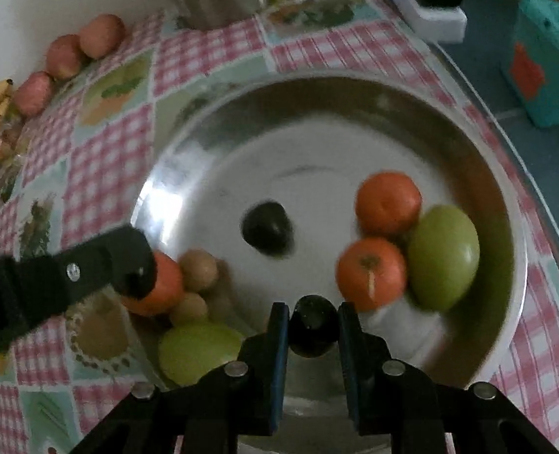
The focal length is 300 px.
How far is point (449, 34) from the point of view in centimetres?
20.0

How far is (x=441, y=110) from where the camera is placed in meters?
0.150

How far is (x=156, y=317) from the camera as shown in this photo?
6.69 inches

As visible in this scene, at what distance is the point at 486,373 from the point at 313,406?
0.092m

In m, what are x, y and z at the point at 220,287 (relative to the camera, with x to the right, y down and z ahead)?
(-0.037, 0.037, 0.183)

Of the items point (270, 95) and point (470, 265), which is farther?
point (270, 95)

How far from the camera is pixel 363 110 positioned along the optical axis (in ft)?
0.603

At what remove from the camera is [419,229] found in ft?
0.449

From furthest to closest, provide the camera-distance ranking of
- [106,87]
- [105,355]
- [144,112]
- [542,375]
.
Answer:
[106,87], [144,112], [105,355], [542,375]

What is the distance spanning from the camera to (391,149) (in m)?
0.180

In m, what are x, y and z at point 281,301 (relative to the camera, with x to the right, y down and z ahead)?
(0.001, 0.043, 0.171)

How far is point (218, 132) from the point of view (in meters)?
0.201

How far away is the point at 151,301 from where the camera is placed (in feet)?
0.472

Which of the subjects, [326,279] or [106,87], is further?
[106,87]

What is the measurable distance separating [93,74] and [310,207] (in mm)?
389

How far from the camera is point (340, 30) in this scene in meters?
0.237

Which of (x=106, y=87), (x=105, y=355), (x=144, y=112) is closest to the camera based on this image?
(x=105, y=355)

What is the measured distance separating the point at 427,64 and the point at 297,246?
18.4cm

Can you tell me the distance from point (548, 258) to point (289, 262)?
0.554 feet

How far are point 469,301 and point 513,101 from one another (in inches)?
6.78

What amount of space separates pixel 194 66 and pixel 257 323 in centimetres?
24.9

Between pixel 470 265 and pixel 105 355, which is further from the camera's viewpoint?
pixel 105 355

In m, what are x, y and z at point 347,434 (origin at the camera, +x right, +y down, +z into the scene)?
(0.031, 0.102, 0.120)
